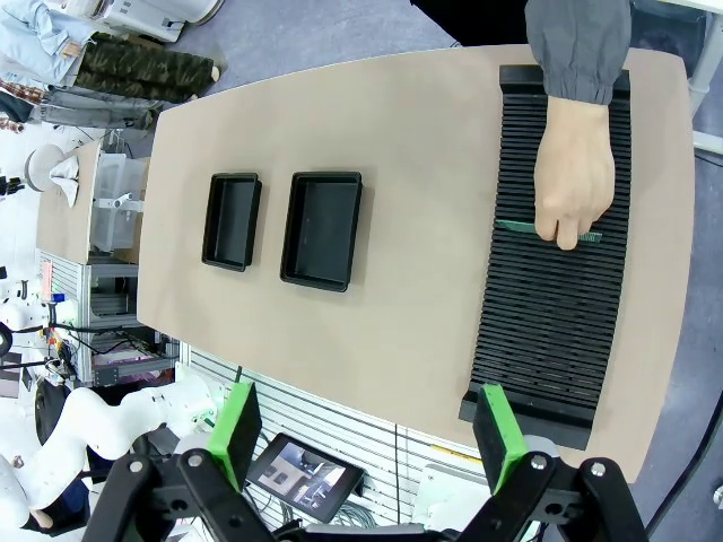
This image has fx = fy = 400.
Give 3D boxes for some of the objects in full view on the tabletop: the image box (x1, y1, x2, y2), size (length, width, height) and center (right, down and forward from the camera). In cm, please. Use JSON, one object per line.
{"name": "black plastic tray", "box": [280, 172, 363, 292], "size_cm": [19.0, 13.8, 2.2], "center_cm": [-6.3, -6.8, 66.9]}

